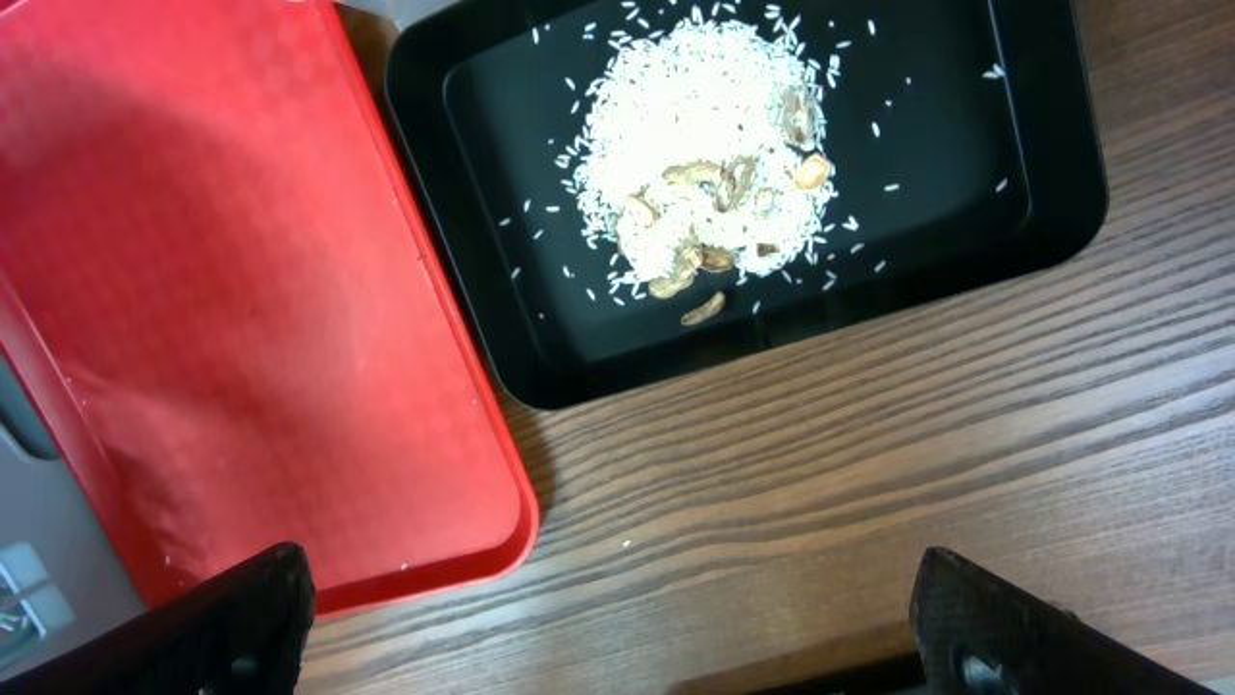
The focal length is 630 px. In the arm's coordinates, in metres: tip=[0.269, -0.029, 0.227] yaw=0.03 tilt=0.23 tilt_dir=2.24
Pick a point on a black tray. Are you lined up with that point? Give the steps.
Black tray: pixel (979, 132)
Where the gripper would land: (678, 305)
Gap right in the picture ≈ 0.133 m
Gap up in the picture ≈ 0.083 m
Picture right, in the arm's axes = (cos(yaw), sin(yaw)) = (cos(0.03), sin(0.03)) = (1.000, 0.030)
Picture up, in the arm's axes = (-sin(yaw), cos(yaw)) = (-0.030, 1.000)
Move = gap right · picture right + gap up · picture up = 0.133 · (1.000, 0.030) + 0.083 · (-0.030, 1.000) = (0.131, 0.087) m
New position = tip + move = (0.269, -0.029) + (0.131, 0.087) = (0.400, 0.058) m
Length of the move = √(0.131² + 0.087²) = 0.157 m
Lined up (within 0.02 m)? 0.157 ≥ 0.02, so no
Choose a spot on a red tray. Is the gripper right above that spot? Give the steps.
Red tray: pixel (238, 346)
Where the gripper would land: (678, 305)
Gap right in the picture ≈ -0.261 m
Gap up in the picture ≈ -0.033 m
Picture right, in the arm's axes = (cos(yaw), sin(yaw)) = (cos(0.03), sin(0.03)) = (1.000, 0.030)
Picture up, in the arm's axes = (-sin(yaw), cos(yaw)) = (-0.030, 1.000)
Move = gap right · picture right + gap up · picture up = -0.261 · (1.000, 0.030) + (-0.033) · (-0.030, 1.000) = (-0.260, -0.041) m
New position = tip + move = (0.269, -0.029) + (-0.260, -0.041) = (0.009, -0.070) m
Length of the move = √((-0.260)² + (-0.041)²) = 0.263 m
Lined up (within 0.02 m)? 0.263 ≥ 0.02, so no
